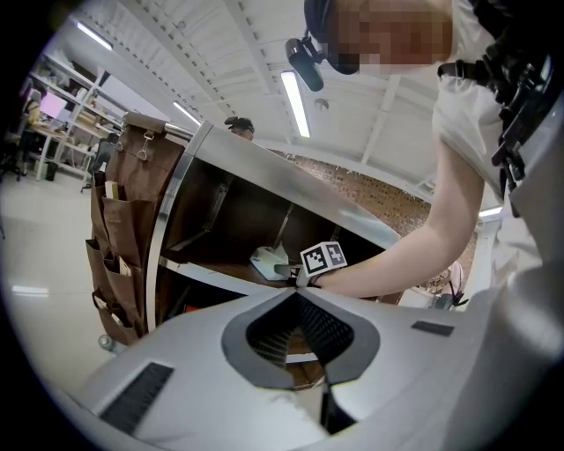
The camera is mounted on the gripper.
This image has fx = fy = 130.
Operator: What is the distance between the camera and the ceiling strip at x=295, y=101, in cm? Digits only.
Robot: 133.7
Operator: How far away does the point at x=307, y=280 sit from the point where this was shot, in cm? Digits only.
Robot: 29.6
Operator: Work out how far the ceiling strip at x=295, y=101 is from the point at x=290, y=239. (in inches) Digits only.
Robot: 69.3
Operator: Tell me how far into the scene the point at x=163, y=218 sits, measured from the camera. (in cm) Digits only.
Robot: 21.6
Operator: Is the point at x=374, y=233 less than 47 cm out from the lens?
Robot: Yes
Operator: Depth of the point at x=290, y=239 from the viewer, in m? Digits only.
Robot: 0.718
